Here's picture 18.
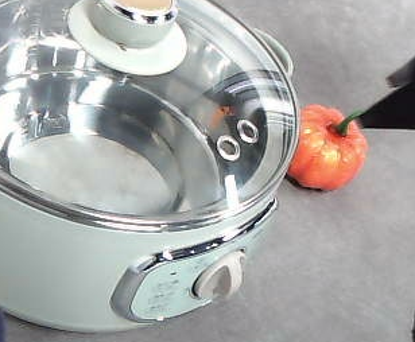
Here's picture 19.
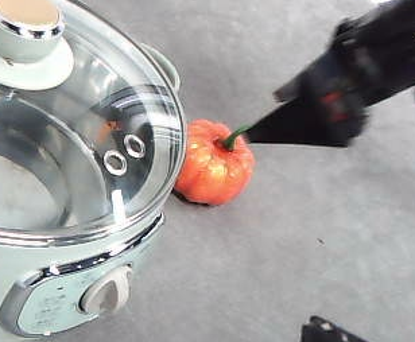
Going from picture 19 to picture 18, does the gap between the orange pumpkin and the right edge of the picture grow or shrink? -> Shrink
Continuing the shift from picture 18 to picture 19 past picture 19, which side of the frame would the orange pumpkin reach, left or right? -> Left
